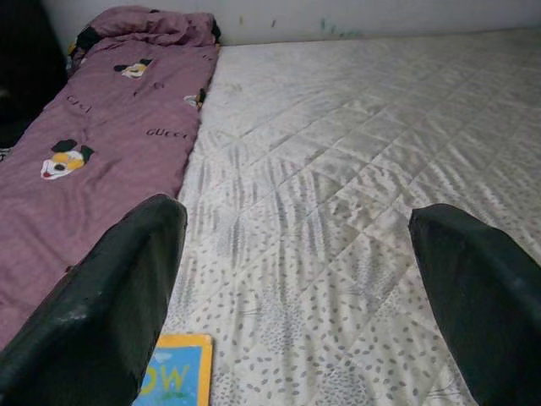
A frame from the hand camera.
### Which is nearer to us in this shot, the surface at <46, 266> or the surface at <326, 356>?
the surface at <326, 356>

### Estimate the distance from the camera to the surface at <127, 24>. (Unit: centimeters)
114.4 cm

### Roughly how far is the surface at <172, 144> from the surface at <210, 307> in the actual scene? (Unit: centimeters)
40.9 cm

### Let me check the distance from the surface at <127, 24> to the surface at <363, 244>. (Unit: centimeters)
108.5 cm

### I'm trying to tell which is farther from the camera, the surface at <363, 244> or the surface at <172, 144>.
the surface at <172, 144>

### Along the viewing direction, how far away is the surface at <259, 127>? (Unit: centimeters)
82.8 cm

